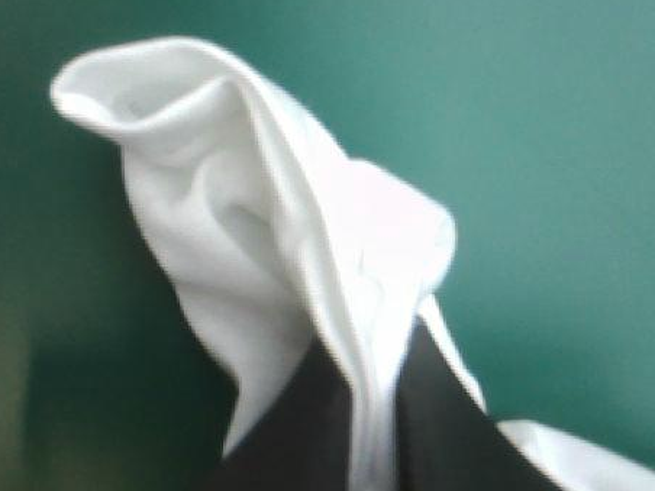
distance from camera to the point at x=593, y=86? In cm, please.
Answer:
approximately 11.5 cm
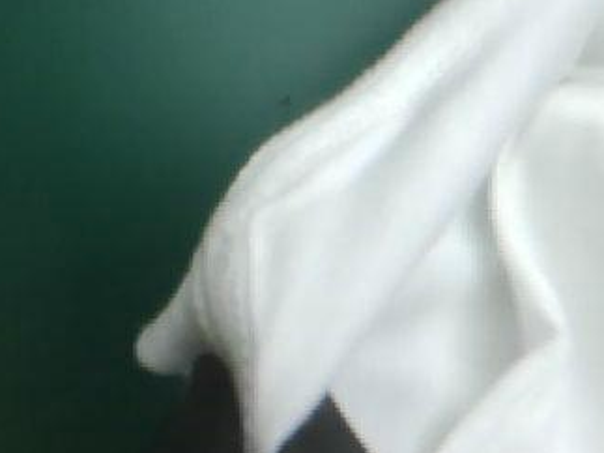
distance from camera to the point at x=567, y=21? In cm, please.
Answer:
approximately 18.8 cm
